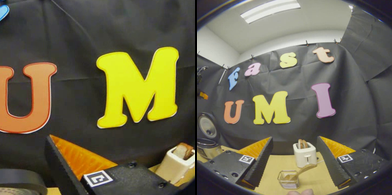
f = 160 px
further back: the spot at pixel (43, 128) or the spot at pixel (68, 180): The spot at pixel (43, 128).
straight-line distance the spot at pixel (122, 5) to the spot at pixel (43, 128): 22.9 inches.
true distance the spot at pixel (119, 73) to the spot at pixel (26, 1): 19.0 inches.
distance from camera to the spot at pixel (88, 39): 20.7 inches.
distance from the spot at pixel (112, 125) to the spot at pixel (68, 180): 19.1 inches.
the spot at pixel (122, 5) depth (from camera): 20.1 inches.
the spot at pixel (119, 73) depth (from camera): 21.3 inches.
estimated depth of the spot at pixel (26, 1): 19.4 inches.
